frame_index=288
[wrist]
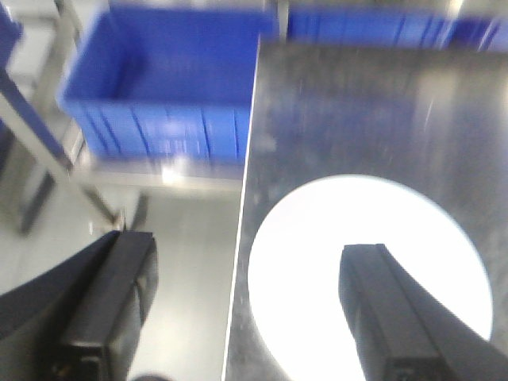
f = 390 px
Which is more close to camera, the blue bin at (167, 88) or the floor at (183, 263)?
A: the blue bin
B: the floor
A
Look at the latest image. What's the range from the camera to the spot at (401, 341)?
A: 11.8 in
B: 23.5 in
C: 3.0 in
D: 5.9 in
C
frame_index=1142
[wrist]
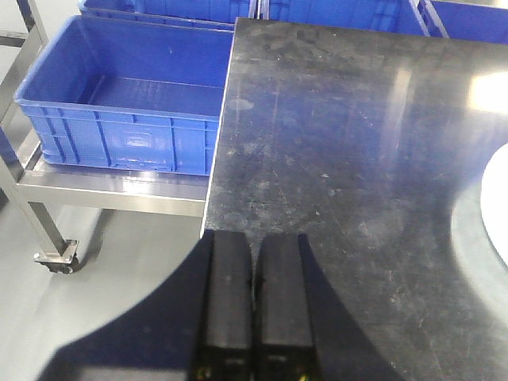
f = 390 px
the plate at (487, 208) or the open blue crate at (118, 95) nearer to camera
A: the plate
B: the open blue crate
A
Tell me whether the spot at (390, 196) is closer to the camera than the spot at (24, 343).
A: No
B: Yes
B
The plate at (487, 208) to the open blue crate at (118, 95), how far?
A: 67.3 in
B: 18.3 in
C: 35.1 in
C
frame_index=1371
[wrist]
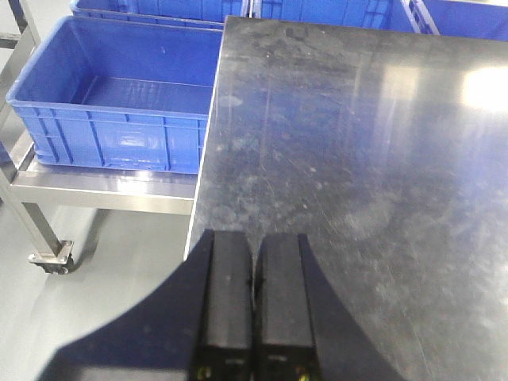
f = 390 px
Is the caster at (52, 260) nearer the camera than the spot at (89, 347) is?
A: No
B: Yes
A
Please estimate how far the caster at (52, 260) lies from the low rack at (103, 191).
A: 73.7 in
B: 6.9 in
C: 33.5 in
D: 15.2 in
D
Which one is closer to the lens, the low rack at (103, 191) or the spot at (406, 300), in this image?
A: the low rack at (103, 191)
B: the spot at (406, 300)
B
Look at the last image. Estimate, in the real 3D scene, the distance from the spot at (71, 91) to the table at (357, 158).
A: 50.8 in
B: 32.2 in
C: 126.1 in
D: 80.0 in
B
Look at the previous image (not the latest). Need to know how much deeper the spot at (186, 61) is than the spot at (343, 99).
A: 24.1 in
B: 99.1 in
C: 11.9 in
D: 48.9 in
A
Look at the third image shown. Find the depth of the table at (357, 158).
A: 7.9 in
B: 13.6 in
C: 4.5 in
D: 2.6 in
B
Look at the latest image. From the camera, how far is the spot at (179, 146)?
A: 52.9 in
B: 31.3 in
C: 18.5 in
B
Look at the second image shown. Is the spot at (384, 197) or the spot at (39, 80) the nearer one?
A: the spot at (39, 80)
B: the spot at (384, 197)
B
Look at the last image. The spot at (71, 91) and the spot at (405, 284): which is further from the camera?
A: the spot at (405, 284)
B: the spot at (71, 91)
B
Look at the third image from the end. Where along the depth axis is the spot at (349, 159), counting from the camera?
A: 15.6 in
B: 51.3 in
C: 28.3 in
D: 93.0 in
A
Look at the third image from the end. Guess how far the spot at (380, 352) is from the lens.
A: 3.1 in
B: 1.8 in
A
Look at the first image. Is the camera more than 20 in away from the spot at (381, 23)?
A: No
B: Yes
B
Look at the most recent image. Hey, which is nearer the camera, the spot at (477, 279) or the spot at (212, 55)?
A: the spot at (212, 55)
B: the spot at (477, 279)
B
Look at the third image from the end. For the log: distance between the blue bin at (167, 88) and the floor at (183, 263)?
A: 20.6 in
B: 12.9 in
A
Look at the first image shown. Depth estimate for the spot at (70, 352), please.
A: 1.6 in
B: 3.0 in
B
